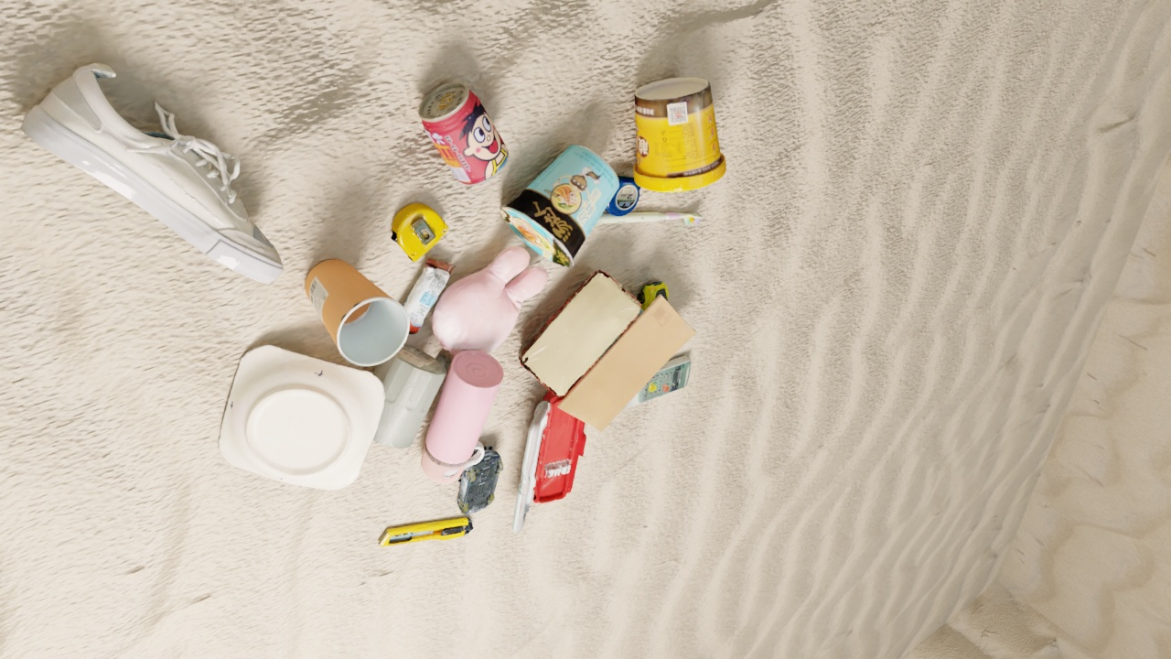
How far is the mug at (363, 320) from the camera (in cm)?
89.0
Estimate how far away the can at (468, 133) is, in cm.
90.2
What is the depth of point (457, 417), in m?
1.043
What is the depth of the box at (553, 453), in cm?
124.0
